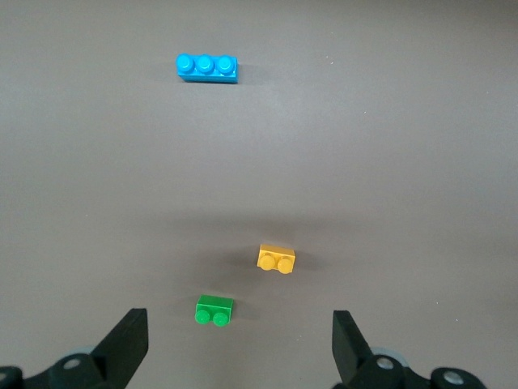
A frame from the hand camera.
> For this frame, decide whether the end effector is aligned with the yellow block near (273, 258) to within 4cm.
no
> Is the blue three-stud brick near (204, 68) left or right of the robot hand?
left
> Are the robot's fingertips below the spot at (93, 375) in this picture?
no
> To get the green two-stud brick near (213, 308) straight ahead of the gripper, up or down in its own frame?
down
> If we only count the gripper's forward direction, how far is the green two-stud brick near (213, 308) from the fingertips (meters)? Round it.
0.38m
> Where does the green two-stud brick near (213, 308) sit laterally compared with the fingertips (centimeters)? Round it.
8cm left
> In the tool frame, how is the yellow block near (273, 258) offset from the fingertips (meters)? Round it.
0.03m right, then 0.07m down, then 0.37m forward
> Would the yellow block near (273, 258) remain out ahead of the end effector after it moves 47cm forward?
no
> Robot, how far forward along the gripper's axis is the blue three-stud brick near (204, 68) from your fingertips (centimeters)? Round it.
35cm
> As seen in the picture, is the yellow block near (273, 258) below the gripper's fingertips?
no
